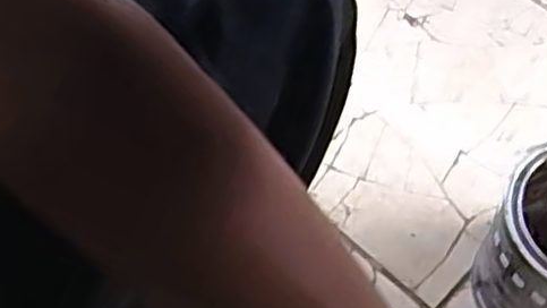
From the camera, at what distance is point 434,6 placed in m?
0.967

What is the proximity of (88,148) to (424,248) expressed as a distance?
585 mm

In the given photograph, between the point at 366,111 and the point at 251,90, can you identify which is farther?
the point at 366,111

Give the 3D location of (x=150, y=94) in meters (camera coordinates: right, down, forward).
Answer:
(-0.042, -0.020, 0.283)

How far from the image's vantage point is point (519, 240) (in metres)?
0.634

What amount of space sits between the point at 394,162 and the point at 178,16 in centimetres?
56.4

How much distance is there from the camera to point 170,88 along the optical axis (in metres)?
0.287

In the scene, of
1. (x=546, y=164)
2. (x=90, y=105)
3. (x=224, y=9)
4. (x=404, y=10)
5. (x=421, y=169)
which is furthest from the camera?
(x=404, y=10)

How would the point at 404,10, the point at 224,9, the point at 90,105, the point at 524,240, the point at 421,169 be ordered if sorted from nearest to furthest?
the point at 90,105 → the point at 224,9 → the point at 524,240 → the point at 421,169 → the point at 404,10

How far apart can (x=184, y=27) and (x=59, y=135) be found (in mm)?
79

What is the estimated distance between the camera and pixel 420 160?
86.0 cm

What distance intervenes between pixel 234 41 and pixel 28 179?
0.104 metres

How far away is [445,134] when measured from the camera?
0.871 meters

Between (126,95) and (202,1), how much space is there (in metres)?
0.065

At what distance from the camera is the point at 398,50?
94.8 centimetres

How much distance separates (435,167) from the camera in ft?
2.814

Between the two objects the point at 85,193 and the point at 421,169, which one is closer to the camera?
the point at 85,193

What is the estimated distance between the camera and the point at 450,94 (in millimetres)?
888

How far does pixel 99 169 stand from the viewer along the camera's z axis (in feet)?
0.929

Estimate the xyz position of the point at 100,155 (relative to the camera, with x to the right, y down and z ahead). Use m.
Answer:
(-0.058, 0.001, 0.281)

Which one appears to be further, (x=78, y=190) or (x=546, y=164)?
(x=546, y=164)

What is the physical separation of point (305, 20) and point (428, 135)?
0.549m

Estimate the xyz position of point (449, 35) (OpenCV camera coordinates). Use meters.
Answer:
(0.206, -0.139, 0.942)
